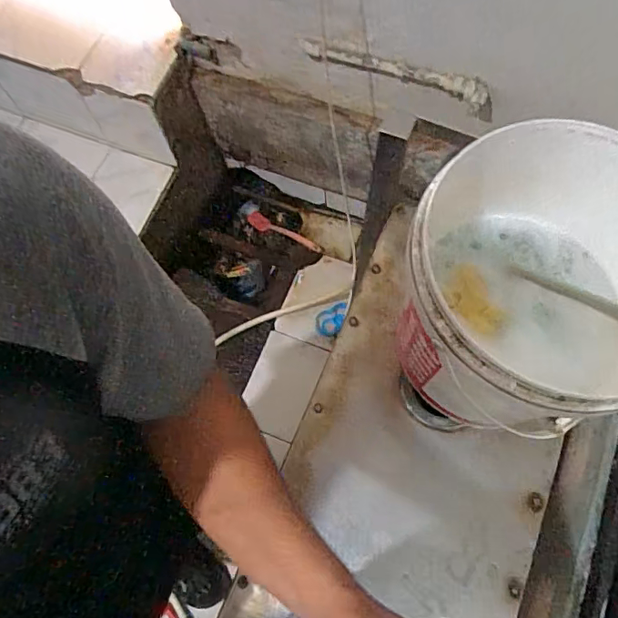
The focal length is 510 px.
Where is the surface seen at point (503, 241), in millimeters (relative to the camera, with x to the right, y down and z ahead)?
(267, -92, 685)

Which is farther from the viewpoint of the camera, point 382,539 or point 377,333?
point 377,333

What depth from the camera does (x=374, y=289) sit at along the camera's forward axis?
31.60 inches

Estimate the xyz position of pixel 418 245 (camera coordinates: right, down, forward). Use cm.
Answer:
(11.0, -6.3, 50.5)

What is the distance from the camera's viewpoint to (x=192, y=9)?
3.891 ft

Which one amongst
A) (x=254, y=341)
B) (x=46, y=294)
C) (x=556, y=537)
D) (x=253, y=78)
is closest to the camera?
(x=556, y=537)

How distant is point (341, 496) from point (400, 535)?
95mm

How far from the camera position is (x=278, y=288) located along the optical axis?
1682 millimetres

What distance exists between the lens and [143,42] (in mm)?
1292

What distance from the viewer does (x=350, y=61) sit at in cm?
109.7

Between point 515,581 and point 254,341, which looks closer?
point 515,581

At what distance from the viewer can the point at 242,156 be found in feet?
4.996

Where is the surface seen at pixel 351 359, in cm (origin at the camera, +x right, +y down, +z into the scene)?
(6.6, 7.7, 76.7)

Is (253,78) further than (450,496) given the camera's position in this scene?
Yes

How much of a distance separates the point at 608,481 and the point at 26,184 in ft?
3.162

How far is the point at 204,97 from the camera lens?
1370 millimetres

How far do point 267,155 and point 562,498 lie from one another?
3.794 feet

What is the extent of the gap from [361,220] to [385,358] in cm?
89.9

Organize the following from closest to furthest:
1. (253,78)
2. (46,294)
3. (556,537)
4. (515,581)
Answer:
(515,581)
(556,537)
(46,294)
(253,78)

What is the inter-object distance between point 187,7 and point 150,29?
0.140 m

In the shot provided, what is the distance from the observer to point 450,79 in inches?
40.46

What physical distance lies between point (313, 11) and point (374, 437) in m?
0.854

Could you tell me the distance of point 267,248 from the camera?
66.55 inches
